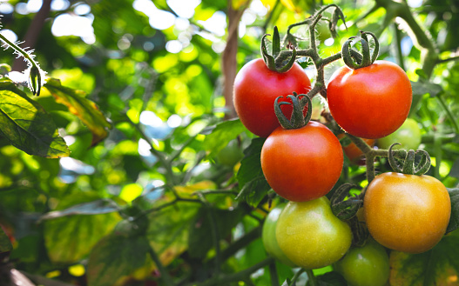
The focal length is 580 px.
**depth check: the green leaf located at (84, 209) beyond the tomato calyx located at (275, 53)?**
Yep

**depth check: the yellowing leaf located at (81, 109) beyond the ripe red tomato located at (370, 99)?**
Yep

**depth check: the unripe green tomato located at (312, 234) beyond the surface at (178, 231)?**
Nope

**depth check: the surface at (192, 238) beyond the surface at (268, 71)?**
Yep

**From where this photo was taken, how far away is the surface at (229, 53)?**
Roughly 571 mm

